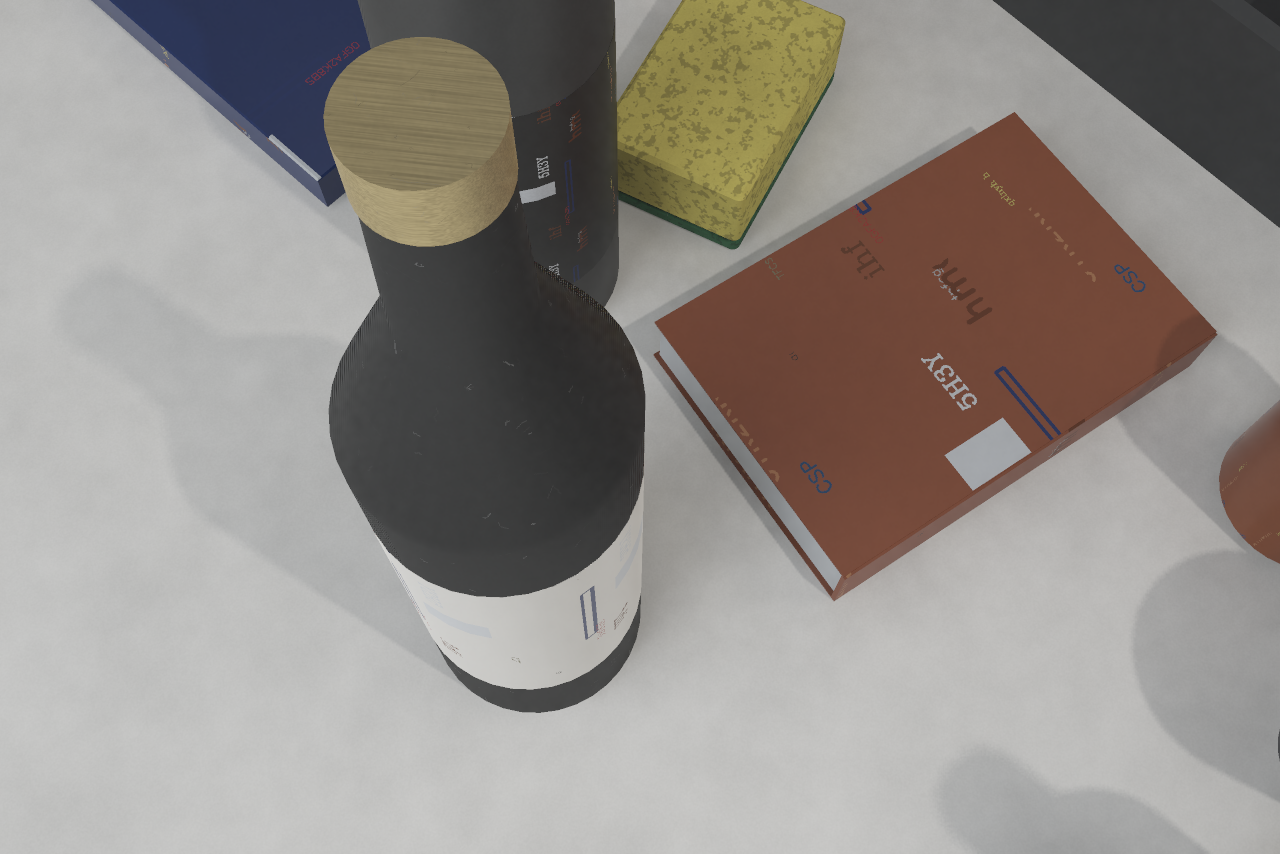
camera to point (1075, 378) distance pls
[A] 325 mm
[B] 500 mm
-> [B] 500 mm
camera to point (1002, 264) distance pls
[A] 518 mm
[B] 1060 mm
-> [A] 518 mm
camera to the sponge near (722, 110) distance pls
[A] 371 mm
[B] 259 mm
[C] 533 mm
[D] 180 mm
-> [C] 533 mm
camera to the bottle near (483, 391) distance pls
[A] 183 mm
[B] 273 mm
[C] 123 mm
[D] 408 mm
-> [B] 273 mm
